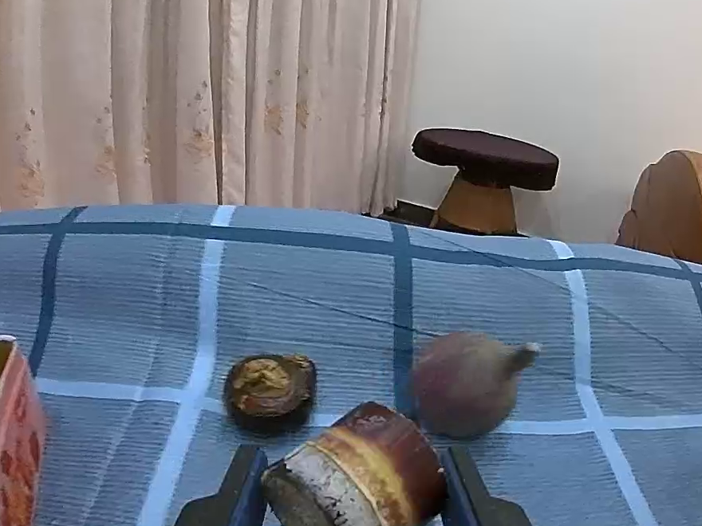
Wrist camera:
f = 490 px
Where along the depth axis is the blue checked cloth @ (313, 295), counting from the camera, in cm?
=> 26.0 cm
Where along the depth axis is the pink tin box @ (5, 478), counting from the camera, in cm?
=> 14.4 cm
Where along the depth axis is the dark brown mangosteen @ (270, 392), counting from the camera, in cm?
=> 21.2 cm
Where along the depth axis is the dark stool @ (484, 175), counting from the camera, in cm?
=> 183.5 cm
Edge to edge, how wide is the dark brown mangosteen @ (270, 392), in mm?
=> 42 mm
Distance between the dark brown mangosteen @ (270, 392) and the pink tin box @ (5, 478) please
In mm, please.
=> 119 mm
